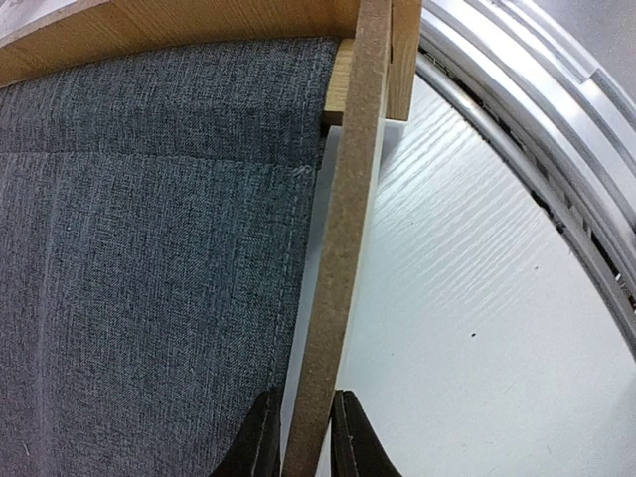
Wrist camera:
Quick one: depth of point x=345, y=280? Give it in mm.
77 millimetres

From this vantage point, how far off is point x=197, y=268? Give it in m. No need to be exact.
0.17 metres

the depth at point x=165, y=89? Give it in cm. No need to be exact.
15 centimetres

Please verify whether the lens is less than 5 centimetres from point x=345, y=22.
No

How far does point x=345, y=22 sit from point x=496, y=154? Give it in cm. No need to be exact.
13 centimetres

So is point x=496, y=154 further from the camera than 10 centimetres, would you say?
Yes

